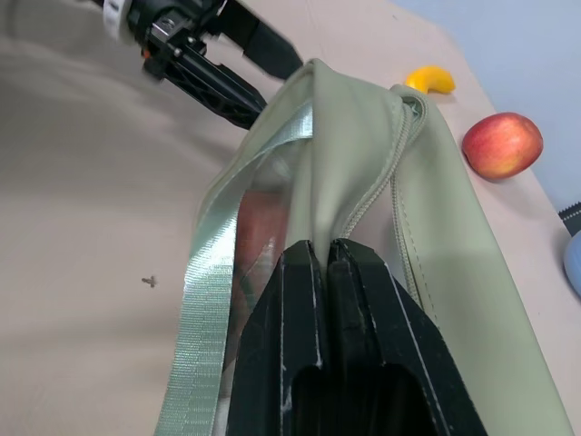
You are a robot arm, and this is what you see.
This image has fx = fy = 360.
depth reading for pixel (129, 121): 26.3 centimeters
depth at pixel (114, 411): 17.3 centimeters
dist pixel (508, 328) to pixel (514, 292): 1.0 centimeters
